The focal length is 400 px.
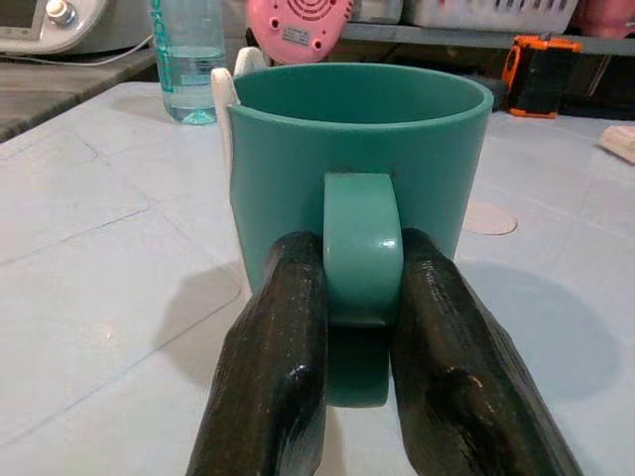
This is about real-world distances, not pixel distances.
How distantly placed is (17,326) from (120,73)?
52.2 cm

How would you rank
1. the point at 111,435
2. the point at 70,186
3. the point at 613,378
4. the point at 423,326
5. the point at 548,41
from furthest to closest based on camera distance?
the point at 548,41 → the point at 70,186 → the point at 613,378 → the point at 111,435 → the point at 423,326

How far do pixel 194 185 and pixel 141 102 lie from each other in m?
0.251

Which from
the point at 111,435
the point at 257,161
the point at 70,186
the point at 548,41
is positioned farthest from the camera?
the point at 548,41

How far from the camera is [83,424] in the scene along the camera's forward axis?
12.3cm

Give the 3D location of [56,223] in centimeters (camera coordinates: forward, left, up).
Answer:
(22.6, 14.7, 0.5)

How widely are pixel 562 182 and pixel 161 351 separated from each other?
314 millimetres

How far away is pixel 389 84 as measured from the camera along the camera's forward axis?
0.522 feet

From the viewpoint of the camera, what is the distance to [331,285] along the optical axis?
0.073 m

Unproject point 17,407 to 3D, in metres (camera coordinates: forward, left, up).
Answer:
(0.128, 0.095, -0.056)

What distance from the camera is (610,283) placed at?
0.666ft

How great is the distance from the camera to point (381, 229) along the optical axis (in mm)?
77

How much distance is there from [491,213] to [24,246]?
10.67 inches

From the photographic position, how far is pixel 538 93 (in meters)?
0.467

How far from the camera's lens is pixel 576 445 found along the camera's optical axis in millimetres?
126

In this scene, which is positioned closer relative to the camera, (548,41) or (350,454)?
(350,454)

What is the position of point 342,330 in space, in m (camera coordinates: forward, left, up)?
(0.078, -0.005, -0.019)

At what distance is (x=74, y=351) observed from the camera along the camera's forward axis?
0.148 meters

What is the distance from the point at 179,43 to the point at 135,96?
0.149 meters

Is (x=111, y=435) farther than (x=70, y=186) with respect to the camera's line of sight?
No

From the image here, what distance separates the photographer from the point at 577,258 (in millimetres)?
222

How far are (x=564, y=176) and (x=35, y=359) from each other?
1.210 feet

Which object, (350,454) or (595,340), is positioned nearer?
(350,454)
